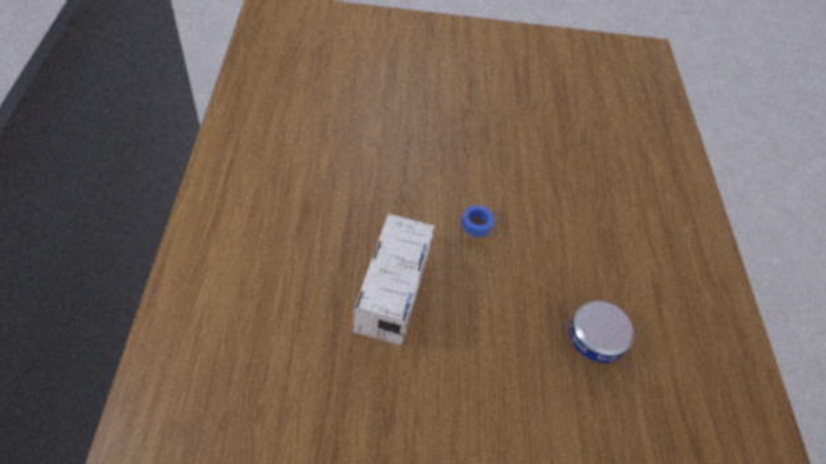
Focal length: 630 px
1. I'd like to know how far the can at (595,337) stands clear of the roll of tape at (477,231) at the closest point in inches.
7.3
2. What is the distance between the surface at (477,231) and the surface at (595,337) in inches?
9.4
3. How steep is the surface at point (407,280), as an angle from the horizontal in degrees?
1
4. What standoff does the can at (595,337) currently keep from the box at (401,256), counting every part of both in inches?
8.8
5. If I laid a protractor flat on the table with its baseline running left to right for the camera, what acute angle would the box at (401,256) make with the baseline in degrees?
76
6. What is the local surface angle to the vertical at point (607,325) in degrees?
90
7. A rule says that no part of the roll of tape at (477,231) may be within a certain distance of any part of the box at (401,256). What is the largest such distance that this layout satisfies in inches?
2.9
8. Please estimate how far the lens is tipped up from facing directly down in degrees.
37
